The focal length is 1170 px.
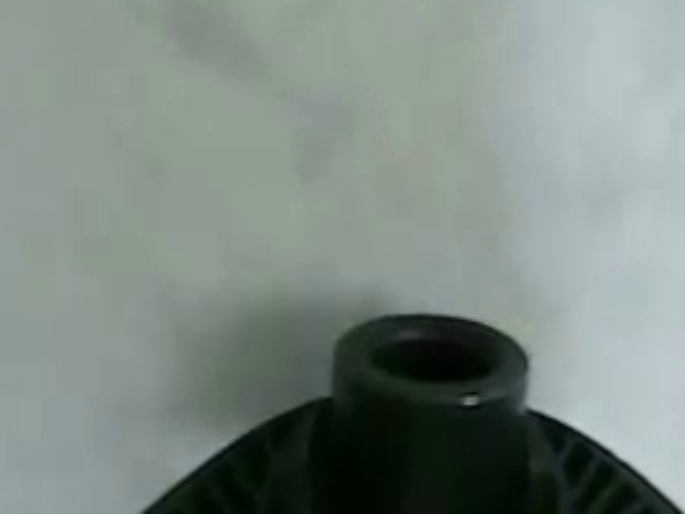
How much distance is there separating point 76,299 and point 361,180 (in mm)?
34

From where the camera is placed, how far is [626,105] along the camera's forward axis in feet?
0.420

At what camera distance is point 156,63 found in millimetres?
128

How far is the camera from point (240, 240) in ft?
0.433

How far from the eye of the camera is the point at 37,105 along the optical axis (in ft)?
0.425

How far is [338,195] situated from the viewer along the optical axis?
0.429ft

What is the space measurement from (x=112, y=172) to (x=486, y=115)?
0.134 ft

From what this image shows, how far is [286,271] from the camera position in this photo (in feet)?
0.434

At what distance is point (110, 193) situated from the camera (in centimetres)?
13.1

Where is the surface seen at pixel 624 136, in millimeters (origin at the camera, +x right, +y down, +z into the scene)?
(31, -14, 129)

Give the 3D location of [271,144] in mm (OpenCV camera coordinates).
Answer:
(-8, -12, 130)

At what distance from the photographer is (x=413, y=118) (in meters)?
0.129

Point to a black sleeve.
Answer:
(432,385)

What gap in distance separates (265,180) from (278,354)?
0.065 feet
